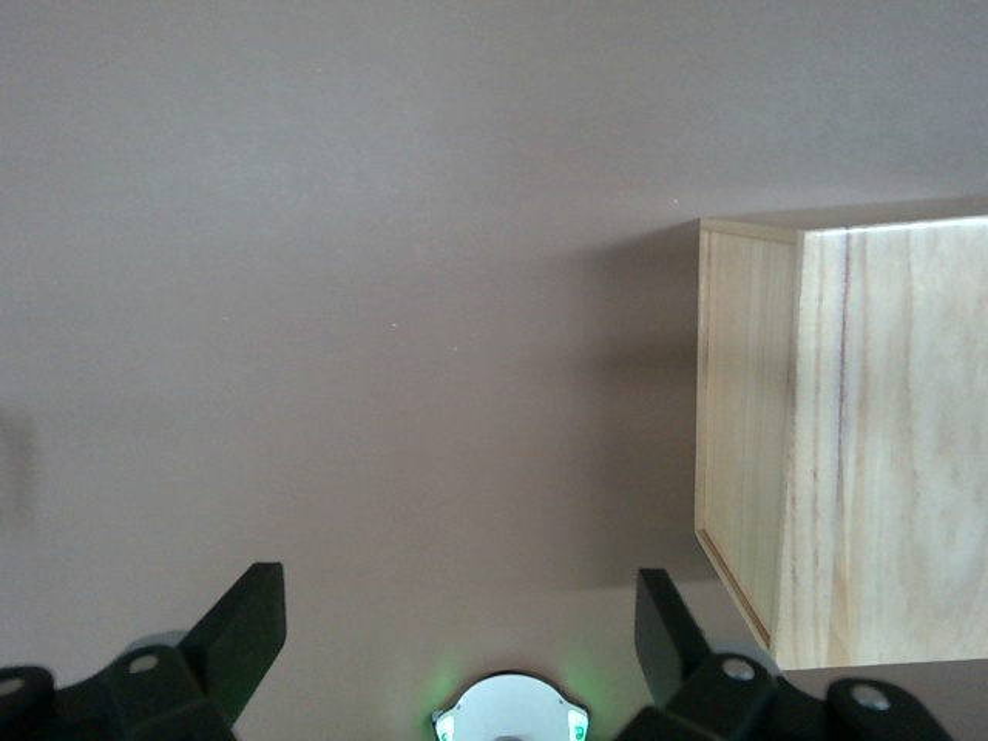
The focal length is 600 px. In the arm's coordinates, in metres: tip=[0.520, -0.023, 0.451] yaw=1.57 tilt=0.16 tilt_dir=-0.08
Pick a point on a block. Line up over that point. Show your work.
Block: at (842, 385)
Going straight down, the gripper lands at: (493, 326)
Offset right in the image ~ 0.240 m
Offset up in the image ~ -0.009 m
Image right, in the arm's axes = (cos(yaw), sin(yaw)) = (cos(1.57), sin(1.57)) = (0.001, 1.000)
Image up, in the arm's axes = (-sin(yaw), cos(yaw)) = (-1.000, 0.001)
Move = offset right * image right + offset up * image up = 0.240 * (0.001, 1.000) + (-0.009) * (-1.000, 0.001) = (0.009, 0.240) m
Target = tip + move = (0.520, -0.023) + (0.009, 0.240) = (0.529, 0.217) m
Length of the move = sqrt(0.009**2 + 0.240**2) = 0.240 m
Lined up before moving (within 0.02 m)? 0.240 >= 0.02, so no
